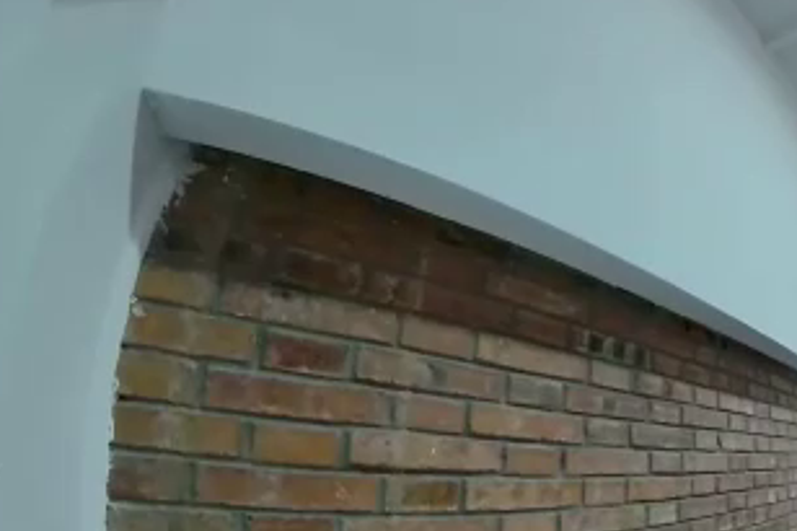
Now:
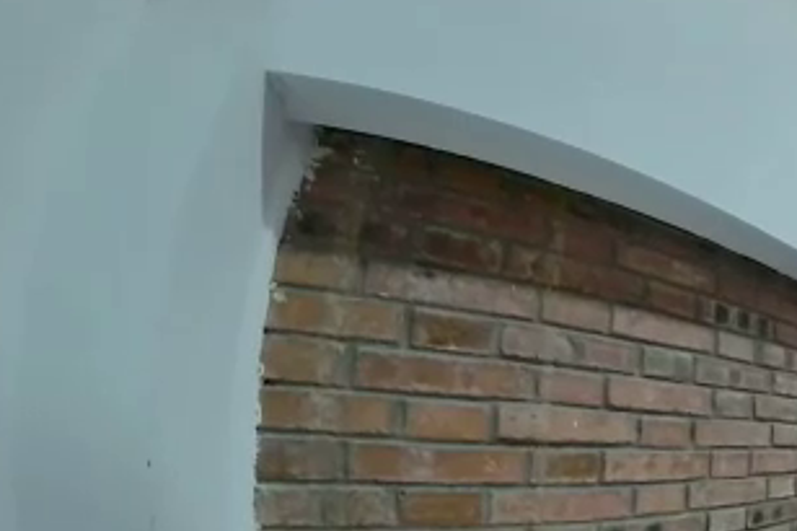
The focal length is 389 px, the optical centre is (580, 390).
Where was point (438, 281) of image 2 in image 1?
[294, 302]
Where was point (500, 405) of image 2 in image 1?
[352, 430]
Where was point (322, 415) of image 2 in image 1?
[171, 434]
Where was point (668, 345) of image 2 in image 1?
[537, 373]
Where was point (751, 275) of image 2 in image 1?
[629, 308]
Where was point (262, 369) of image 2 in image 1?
[117, 384]
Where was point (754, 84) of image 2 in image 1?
[635, 121]
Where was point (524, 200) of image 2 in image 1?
[390, 225]
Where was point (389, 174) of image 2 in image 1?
[256, 193]
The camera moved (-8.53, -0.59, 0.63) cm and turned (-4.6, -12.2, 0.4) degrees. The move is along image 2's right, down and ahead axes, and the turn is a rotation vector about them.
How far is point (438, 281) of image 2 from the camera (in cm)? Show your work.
Same point in image 1: (294, 302)
Lens distortion: too large to triangulate
Depth by eye ≈ 48.8 cm
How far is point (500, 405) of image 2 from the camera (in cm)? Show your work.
Same point in image 1: (352, 430)
Lens distortion: too large to triangulate
Depth by eye ≈ 52.5 cm
